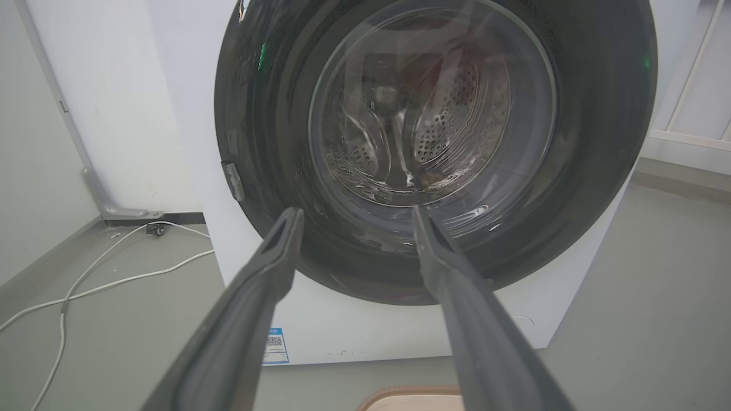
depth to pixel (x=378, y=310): 0.488 meters
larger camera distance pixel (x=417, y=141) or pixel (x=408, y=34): pixel (x=417, y=141)
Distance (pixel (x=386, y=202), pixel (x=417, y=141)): 0.106 meters
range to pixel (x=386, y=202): 0.448 meters
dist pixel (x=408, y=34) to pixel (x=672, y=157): 1.857 meters
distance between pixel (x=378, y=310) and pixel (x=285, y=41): 0.426 meters
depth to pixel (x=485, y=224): 0.412 meters
